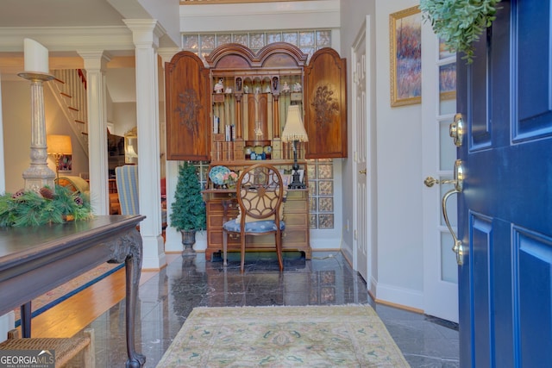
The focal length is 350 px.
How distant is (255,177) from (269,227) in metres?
0.56

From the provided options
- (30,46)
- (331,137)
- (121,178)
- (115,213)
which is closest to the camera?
(30,46)

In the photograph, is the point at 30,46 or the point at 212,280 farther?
the point at 212,280

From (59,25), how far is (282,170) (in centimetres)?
317

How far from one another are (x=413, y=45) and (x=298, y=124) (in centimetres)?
181

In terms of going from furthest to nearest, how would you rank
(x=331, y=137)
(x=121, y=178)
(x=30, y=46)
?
(x=121, y=178) > (x=331, y=137) > (x=30, y=46)

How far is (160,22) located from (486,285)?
13.0ft

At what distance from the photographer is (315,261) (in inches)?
157

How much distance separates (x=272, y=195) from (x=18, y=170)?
5757 millimetres

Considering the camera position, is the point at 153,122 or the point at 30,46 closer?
the point at 30,46

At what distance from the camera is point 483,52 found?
847 millimetres

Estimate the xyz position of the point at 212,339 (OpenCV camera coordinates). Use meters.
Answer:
(-0.38, 0.93, 2.07)

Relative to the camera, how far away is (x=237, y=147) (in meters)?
4.55

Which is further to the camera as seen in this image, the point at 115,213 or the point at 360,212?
the point at 115,213

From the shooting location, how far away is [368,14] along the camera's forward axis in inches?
113

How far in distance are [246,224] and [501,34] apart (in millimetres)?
3159

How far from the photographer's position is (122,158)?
9555mm

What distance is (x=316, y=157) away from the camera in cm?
420

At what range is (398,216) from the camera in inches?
102

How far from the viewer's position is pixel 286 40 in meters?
4.52

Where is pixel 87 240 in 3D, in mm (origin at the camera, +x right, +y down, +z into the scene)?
(-637, 192, 1169)

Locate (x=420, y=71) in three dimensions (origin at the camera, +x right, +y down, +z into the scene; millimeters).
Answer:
(1017, -795, 2436)

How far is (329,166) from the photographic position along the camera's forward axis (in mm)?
4598
